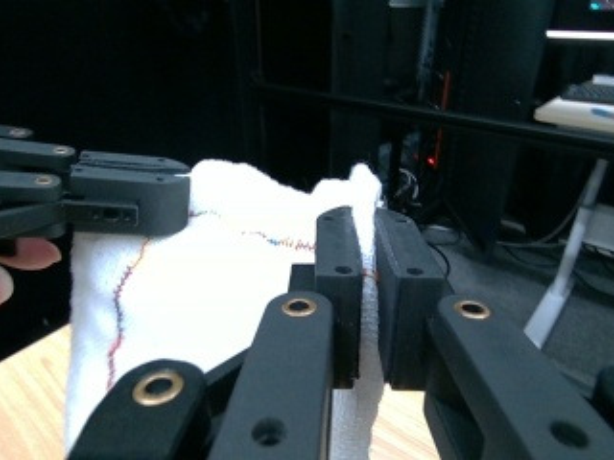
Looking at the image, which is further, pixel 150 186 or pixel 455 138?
pixel 455 138

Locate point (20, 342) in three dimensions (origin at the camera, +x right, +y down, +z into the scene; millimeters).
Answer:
(-865, 340, 1296)

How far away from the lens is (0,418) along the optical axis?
0.43 meters

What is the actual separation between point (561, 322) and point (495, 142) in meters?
0.66

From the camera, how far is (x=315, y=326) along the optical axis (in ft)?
0.22

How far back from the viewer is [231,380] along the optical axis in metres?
0.06

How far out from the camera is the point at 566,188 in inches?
64.22

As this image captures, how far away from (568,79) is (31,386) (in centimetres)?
191.6

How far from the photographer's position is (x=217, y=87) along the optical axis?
1363 mm

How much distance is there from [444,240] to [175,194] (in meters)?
1.84

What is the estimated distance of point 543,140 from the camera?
0.86m

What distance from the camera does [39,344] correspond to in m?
0.52

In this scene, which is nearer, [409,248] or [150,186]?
[409,248]

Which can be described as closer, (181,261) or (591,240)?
(181,261)

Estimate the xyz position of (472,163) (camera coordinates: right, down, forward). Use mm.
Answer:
(665, -265, 1635)

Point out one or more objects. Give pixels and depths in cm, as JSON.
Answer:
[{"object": "towel", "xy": [212, 278], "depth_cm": 15.8}]

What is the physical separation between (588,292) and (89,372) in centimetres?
176.2

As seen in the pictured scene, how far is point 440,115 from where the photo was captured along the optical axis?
0.98 m
